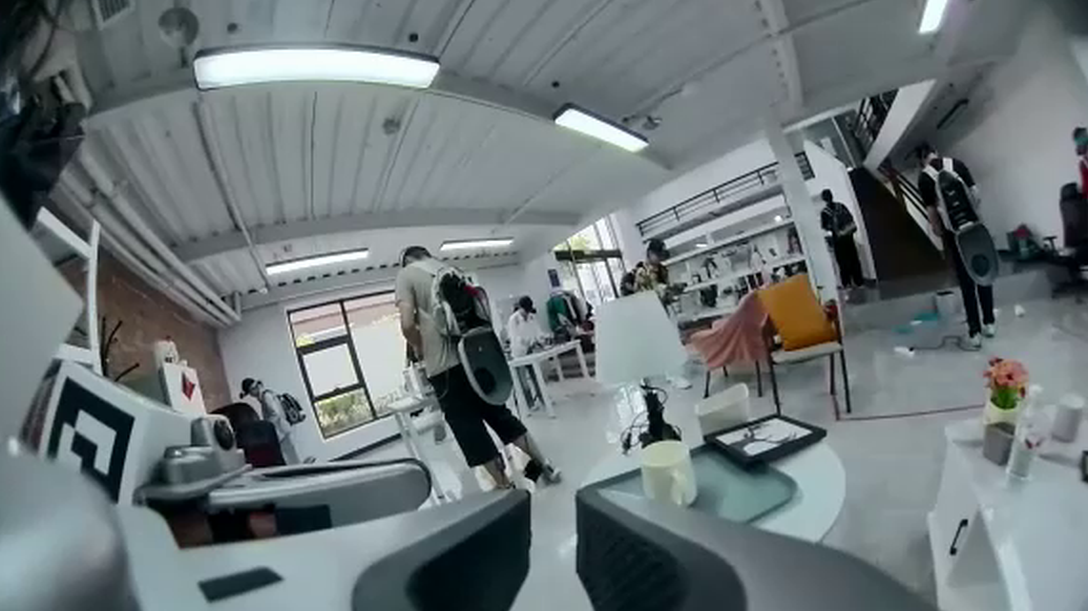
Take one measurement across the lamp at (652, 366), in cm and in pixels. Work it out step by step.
True size ≈ 18.1 cm
Opposite edges: (601, 380), (686, 358)
Size in pixels = sqrt((686 - 601)^2 + (380 - 358)^2) = 88 px
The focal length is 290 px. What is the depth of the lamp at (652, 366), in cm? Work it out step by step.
Depth = focal length * true size / size in pixels = 290 * 18.1 / 88 = 59.6 cm
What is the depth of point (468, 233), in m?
4.019
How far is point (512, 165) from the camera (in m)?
2.804
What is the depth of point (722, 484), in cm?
41.9
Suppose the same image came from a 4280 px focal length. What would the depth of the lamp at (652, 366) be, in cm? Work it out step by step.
Depth = focal length * true size / size in pixels = 4280 * 18.1 / 88 = 880.3 cm
